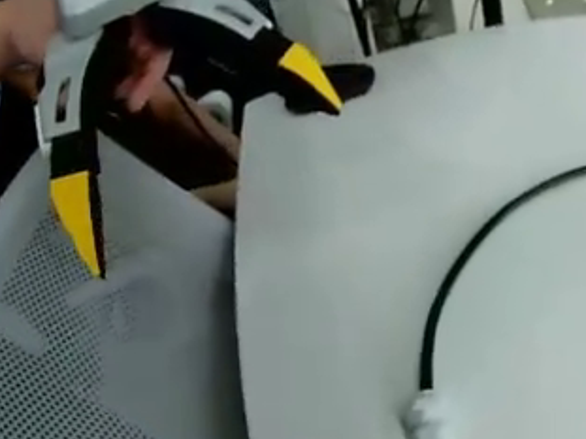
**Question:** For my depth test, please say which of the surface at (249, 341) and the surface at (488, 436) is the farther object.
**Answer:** The surface at (249, 341)

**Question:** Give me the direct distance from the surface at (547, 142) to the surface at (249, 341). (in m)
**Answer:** Roughly 0.26 meters

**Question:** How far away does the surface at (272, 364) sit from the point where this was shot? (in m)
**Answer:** Roughly 0.22 meters

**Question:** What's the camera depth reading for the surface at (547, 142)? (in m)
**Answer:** Roughly 0.26 meters

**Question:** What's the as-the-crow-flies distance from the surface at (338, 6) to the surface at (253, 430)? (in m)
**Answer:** Roughly 1.59 meters

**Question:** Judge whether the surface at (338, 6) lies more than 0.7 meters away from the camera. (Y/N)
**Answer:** Y

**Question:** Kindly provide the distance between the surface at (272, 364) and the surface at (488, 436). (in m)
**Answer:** Roughly 0.13 meters

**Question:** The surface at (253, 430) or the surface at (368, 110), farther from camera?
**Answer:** The surface at (368, 110)

